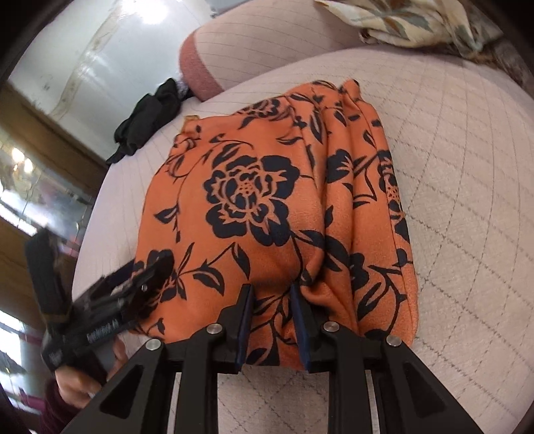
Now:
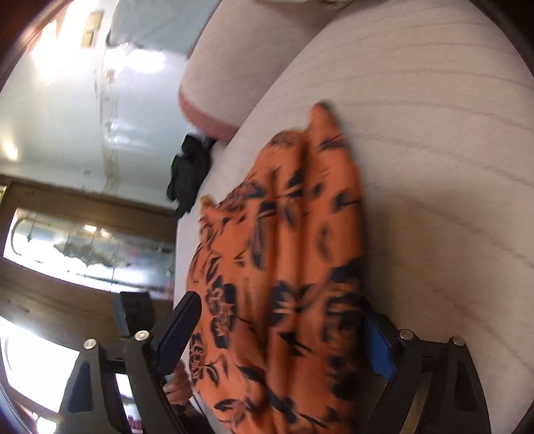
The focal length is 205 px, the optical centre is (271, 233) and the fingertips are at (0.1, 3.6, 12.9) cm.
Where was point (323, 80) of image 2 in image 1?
[342, 75]
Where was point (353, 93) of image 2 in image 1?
[370, 89]
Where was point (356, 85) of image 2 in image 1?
[373, 86]
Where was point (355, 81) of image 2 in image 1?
[373, 84]
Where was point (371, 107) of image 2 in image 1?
[381, 100]
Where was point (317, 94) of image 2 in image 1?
[336, 81]
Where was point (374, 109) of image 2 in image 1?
[382, 101]
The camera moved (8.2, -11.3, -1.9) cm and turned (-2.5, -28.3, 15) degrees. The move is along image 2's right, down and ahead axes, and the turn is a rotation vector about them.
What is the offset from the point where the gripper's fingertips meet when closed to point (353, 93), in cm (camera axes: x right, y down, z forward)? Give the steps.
Same point in image 1: (370, 89)
Lens distortion: too large to triangulate
Depth by eye ~ 14.2 cm
Right of the camera ~ 7.4 cm
Down from the camera ~ -12.7 cm
From the fingertips = (right, down, depth) - fingertips = (7.4, -12.7, 14.2) - (0.1, 3.6, 12.9) = (7.3, -16.3, 1.3) cm
Between the fingers? no
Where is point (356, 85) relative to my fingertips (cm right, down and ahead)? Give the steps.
Same point in image 1: (373, 86)
Lens distortion: too large to triangulate
Depth by eye ~ 13.9 cm
Right of the camera ~ 7.8 cm
Down from the camera ~ -13.5 cm
From the fingertips = (right, down, depth) - fingertips = (7.8, -13.5, 13.9) - (0.1, 3.6, 12.9) = (7.7, -17.1, 1.0) cm
Between the fingers? no
